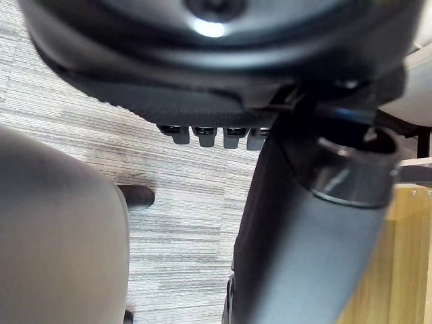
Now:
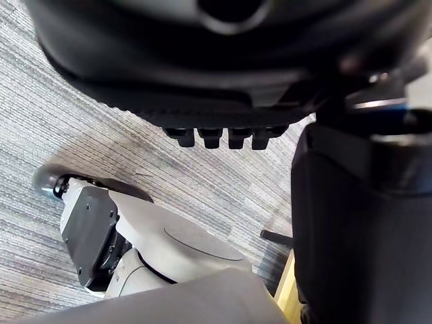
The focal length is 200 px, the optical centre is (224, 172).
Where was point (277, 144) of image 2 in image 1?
hidden
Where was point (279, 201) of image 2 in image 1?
hidden
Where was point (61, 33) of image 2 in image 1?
on the gripper
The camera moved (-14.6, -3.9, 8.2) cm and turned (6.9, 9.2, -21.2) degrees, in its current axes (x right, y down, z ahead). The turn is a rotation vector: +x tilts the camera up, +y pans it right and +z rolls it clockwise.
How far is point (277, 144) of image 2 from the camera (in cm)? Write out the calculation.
Match in image 1: hidden, so can't triangulate
Depth by eye: about 60.0 cm
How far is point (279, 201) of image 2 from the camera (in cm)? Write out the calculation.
Match in image 1: hidden, so can't triangulate
Depth by eye: about 61.5 cm
